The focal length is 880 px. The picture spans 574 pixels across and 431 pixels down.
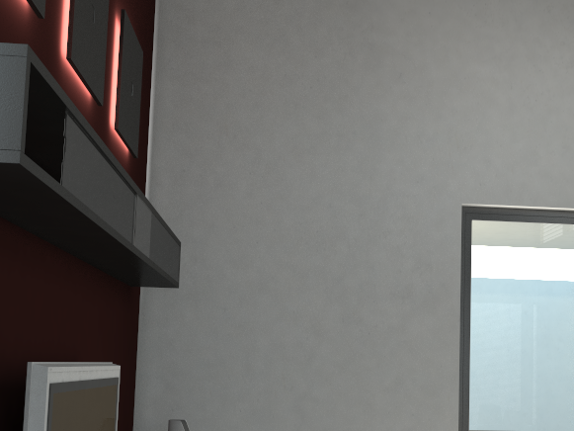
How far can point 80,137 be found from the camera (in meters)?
2.90

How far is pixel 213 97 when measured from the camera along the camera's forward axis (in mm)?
6390

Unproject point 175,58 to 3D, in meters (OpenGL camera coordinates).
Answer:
(-0.79, 1.11, -6.43)

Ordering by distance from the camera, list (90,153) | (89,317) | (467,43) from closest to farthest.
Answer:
(90,153)
(89,317)
(467,43)

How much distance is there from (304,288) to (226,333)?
0.63m

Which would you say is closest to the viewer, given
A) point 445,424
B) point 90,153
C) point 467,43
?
point 90,153

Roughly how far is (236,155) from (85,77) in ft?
7.67

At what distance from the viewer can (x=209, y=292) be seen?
616 centimetres

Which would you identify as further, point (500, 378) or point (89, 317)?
point (500, 378)

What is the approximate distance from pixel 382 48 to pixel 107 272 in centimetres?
278

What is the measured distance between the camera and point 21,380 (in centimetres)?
334

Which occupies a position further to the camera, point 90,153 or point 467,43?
point 467,43

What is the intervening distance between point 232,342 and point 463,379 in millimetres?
1677

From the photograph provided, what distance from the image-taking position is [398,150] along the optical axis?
20.8ft

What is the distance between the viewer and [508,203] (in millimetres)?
6296

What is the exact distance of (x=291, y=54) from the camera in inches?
254

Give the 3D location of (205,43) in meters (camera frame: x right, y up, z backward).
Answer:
(-0.58, 1.22, -6.45)

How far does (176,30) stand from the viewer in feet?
21.2

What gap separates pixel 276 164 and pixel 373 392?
176 centimetres

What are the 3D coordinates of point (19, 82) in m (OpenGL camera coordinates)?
(-0.65, 0.32, -2.24)

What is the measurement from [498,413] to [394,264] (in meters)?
1.32

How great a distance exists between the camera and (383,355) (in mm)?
6099

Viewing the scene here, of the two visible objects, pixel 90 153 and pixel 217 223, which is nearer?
pixel 90 153
